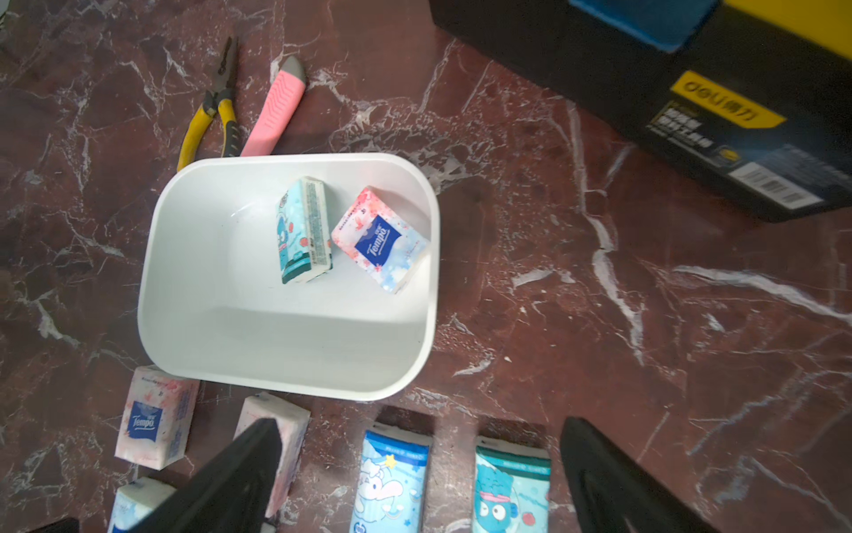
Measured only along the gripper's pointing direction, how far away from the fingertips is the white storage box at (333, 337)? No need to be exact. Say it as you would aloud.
Fifteen centimetres
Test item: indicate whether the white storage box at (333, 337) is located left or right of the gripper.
Left
